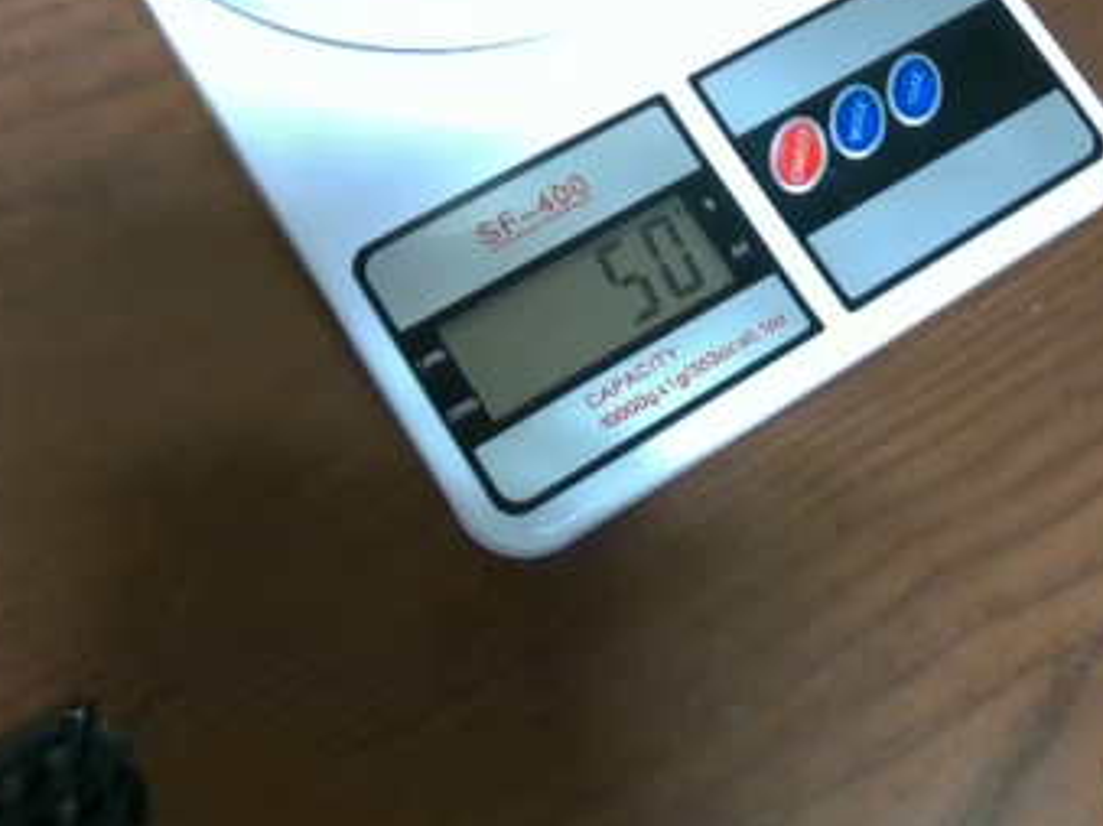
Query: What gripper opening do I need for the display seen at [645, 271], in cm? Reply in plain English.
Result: About 1.9 cm across.
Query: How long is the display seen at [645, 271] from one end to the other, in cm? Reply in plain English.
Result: Roughly 5.1 cm at its longest.
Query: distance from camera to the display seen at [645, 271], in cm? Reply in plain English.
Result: Close to 19.1 cm.
